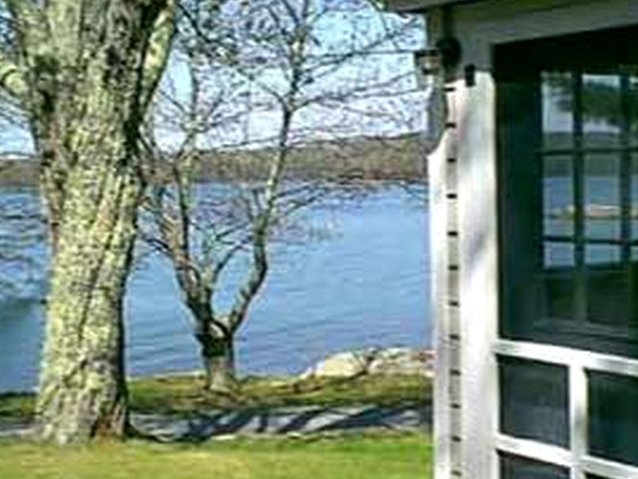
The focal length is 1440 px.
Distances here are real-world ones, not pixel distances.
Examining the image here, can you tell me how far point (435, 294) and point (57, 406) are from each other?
5.70m

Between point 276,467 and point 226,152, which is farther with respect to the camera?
point 226,152

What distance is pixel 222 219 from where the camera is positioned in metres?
20.3

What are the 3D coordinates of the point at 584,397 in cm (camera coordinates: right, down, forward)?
(87, 52, 469)

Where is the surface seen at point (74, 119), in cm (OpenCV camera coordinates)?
(-175, -86, 1033)

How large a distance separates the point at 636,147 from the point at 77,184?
21.3ft

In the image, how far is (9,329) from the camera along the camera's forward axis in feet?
83.7

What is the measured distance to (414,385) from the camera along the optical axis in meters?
18.9

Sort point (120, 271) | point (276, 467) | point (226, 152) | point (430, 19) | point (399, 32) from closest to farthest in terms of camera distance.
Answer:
point (430, 19) → point (276, 467) → point (120, 271) → point (399, 32) → point (226, 152)

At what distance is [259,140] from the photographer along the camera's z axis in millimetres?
19715

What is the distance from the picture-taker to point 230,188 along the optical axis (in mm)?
20233

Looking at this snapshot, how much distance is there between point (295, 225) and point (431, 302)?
1545cm

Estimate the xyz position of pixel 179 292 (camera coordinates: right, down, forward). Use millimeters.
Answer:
(-2093, 790, 21612)

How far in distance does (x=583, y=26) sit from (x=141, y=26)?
601 cm

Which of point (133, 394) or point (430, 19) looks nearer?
point (430, 19)

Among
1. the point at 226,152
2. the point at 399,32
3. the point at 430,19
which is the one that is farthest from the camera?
the point at 226,152

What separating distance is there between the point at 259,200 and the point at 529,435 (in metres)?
15.1

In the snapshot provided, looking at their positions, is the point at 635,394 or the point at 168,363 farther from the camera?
the point at 168,363

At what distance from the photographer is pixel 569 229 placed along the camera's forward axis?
479 centimetres

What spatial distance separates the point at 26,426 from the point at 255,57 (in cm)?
662

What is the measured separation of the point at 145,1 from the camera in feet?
33.1

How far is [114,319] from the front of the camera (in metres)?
10.6

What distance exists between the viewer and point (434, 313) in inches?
216
